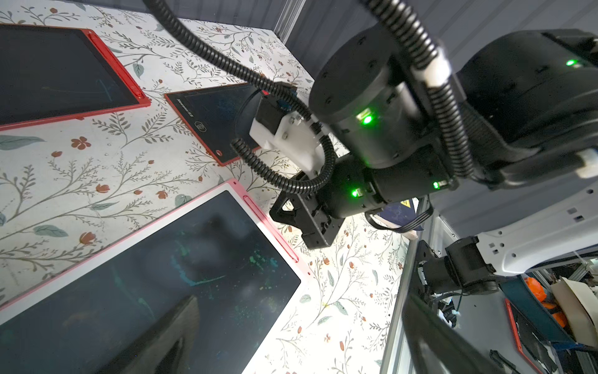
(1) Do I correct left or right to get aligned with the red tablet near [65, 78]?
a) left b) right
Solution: a)
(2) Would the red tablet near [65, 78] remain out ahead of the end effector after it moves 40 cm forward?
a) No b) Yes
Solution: a)
